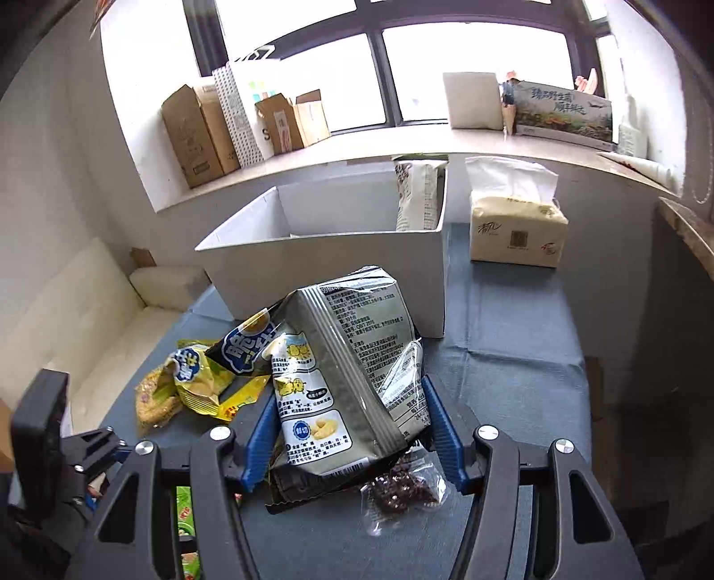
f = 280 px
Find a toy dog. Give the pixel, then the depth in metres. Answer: I don't see any toy dog in this image.
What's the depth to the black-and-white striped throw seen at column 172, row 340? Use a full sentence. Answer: The camera can't see the black-and-white striped throw from here.
Give the pixel coordinates of the dried fruit packet. Answer: column 404, row 488
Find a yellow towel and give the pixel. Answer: I'd need a view that shows the yellow towel, and this one doesn't.
Work out which of the tissue pack and the surface at column 570, row 328 is closer to the camera. Tell me briefly. Answer: Pretty sure it's the surface at column 570, row 328.
Give a pixel on a silver chip bag, and its distance along the optical axis in metres. Answer: column 338, row 370, 0.101 m
Can the camera see the white box right now? Answer: Yes
